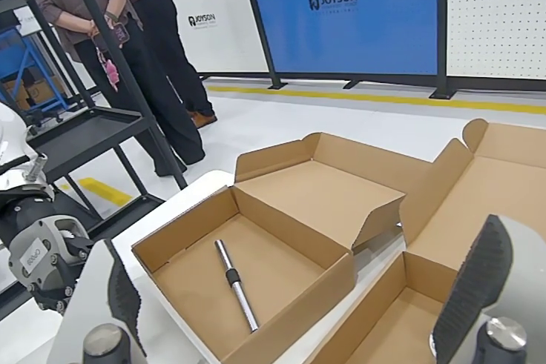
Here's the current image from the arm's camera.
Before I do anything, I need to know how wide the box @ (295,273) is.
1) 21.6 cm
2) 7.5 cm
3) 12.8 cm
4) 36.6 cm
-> 1
